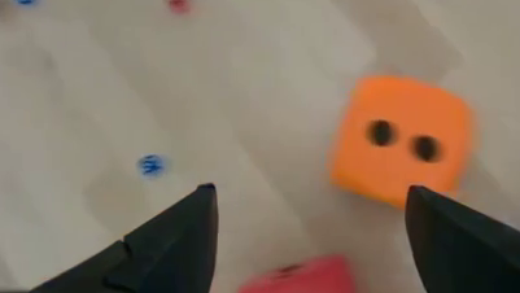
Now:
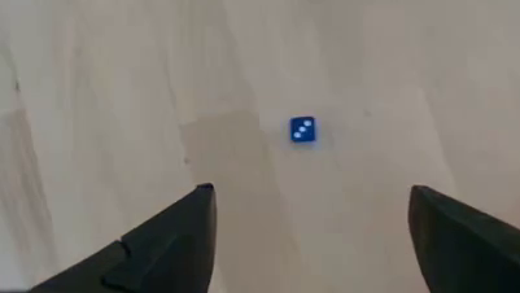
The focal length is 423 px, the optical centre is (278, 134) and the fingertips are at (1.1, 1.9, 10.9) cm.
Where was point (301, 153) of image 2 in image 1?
[154, 180]
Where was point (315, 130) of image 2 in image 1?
[158, 163]
